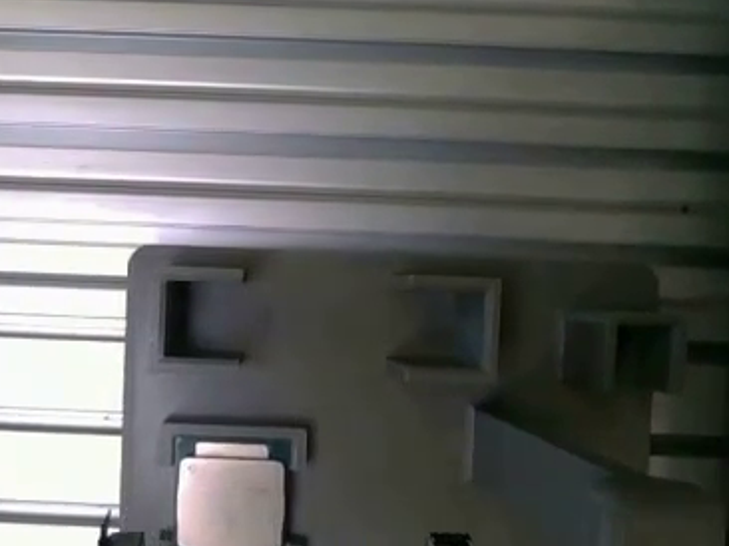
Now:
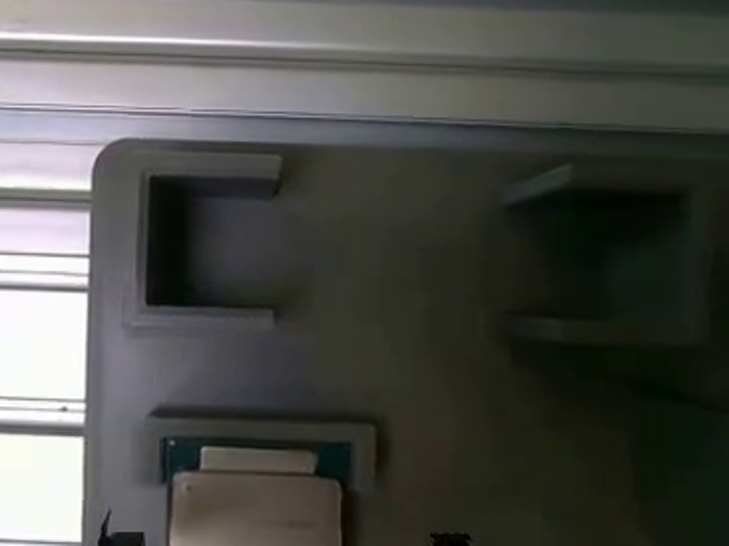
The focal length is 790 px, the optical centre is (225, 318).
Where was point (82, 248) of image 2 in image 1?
[121, 313]
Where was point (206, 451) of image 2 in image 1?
[199, 445]
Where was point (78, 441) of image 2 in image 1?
[118, 438]
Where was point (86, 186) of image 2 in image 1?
[124, 273]
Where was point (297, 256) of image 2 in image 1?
[259, 320]
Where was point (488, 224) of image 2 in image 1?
[381, 300]
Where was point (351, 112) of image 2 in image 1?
[294, 226]
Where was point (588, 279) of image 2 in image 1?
[445, 336]
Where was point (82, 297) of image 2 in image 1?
[121, 345]
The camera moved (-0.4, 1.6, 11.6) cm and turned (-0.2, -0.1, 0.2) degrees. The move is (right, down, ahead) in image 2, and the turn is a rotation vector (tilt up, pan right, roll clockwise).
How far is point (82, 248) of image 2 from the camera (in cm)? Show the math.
In image 1: (121, 313)
Lens distortion: small
Corrected for the turn = (121, 313) rotated by (0.2, 0.1, -0.2) degrees = (122, 311)
Parallax in y = 311 - 248 = 63 px
Pixels from centre = 311 - 318 = -7 px
Depth = (focal length * move down - pixels from centre * move ahead) / parallax = (790 * 1.6 - (-7) * 11.6) / 63 = (1264 - (-81.2)) / 63 = 1345.2 / 63 = 21.4 cm
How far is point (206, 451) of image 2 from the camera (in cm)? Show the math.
In image 1: (199, 445)
Lens distortion: small
Corrected for the turn = (199, 445) rotated by (0.2, 0.1, -0.2) degrees = (201, 442)
Parallax in y = 442 - 451 = -9 px, too small to triangulate
Depth by eye ≈ 19.6 cm
